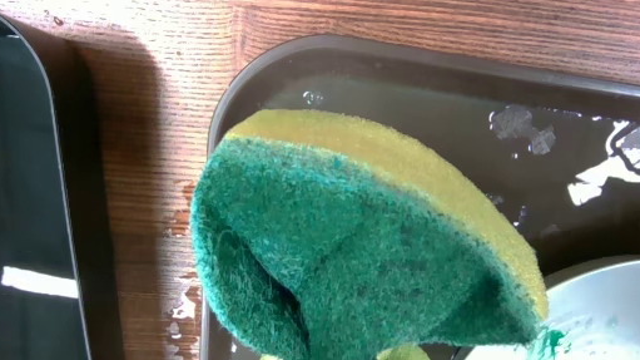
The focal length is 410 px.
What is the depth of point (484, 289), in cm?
7.5
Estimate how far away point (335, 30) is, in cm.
16.3
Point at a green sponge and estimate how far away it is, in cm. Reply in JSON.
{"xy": [363, 257], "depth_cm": 7.3}
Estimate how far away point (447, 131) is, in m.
0.18
